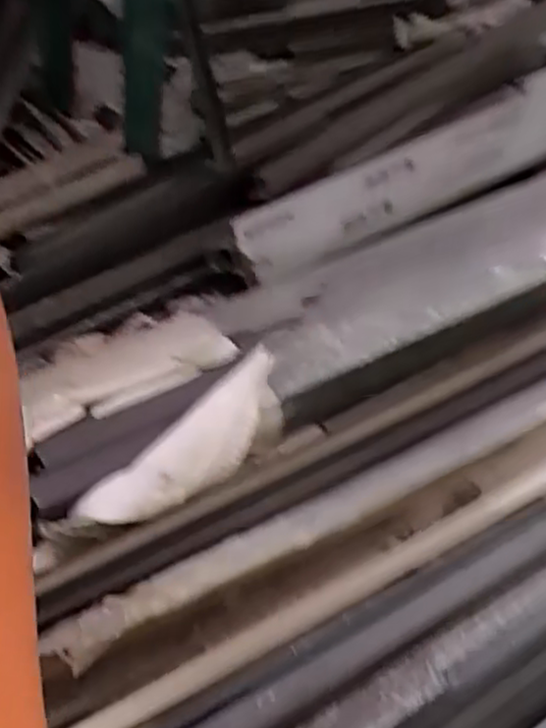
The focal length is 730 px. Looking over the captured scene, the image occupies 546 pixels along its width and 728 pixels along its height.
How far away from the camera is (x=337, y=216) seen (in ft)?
2.573

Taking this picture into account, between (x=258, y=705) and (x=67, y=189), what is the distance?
56.6 centimetres

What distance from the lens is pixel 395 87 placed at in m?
0.985

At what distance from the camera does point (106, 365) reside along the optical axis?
0.601 m

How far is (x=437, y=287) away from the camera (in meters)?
0.703

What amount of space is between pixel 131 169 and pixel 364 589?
513 mm

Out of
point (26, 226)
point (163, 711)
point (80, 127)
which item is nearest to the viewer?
point (163, 711)

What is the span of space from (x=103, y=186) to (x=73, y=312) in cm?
15.6

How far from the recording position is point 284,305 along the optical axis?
0.679 m

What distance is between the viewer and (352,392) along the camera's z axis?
2.226ft

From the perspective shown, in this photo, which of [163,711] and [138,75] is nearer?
[163,711]

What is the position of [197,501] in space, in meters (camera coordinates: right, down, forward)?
(-0.059, 0.109, 0.565)

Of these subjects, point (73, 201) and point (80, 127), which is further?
point (80, 127)

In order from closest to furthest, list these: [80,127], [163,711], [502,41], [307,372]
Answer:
[163,711] → [307,372] → [80,127] → [502,41]

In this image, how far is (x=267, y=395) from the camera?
24.48 inches

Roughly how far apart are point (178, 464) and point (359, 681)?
206 millimetres

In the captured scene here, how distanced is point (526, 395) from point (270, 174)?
1.272 feet

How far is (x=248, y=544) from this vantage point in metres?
0.521

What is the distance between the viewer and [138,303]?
2.518 ft

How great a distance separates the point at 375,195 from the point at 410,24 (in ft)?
1.376

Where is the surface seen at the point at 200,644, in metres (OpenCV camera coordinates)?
(-0.054, 0.212, 0.523)

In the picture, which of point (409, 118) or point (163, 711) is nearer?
point (163, 711)

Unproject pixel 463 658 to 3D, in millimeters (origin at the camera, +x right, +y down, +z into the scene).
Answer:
(139, 217, 527)
